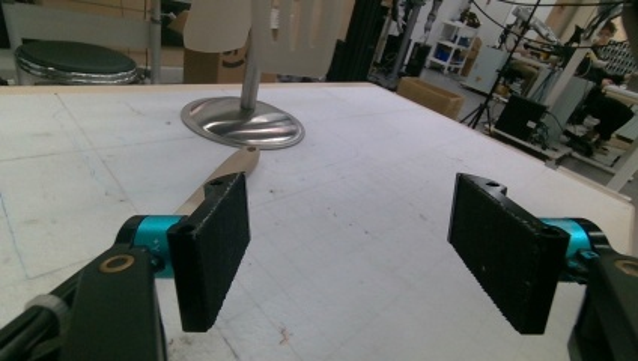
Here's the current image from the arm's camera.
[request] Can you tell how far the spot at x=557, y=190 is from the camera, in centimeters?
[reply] 47.9 centimeters
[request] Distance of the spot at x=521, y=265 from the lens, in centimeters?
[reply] 7.2 centimeters
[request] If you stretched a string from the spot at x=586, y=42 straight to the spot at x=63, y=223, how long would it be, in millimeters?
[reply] 3587 millimeters
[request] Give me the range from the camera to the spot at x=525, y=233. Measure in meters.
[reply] 0.071 meters
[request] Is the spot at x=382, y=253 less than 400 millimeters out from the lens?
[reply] yes
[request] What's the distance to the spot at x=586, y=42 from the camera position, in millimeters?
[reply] 2658 millimeters
